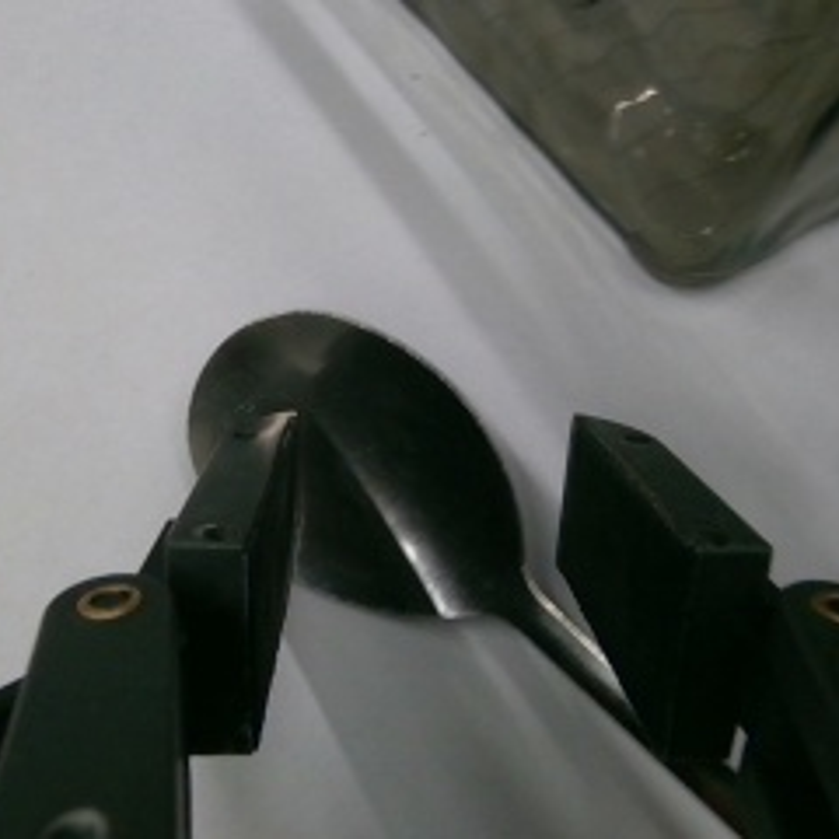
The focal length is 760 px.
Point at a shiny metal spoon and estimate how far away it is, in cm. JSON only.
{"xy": [410, 522], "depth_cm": 9.5}
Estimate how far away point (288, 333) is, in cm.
10.6
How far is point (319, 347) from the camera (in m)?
0.104
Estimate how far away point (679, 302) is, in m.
0.123
